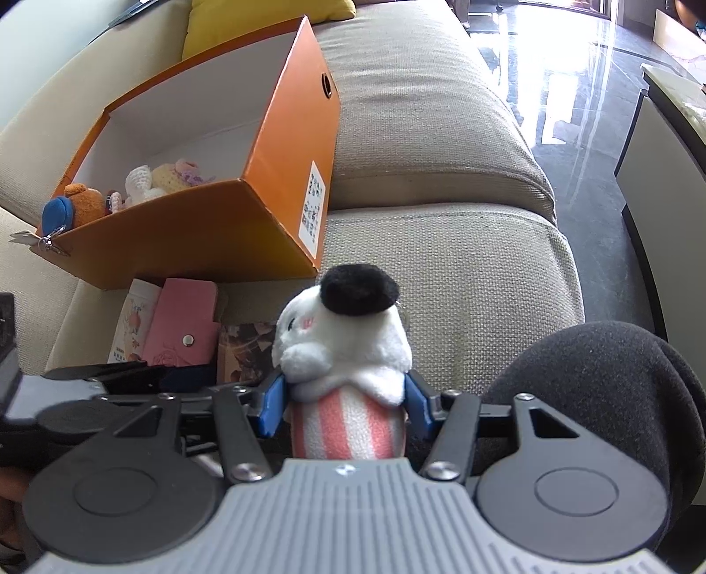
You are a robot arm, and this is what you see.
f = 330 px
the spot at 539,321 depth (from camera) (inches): 8.1
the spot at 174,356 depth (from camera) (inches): 9.1
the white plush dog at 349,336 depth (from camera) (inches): 4.4
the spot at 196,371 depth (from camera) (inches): 8.7
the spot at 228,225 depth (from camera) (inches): 7.3
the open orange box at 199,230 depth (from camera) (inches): 7.5
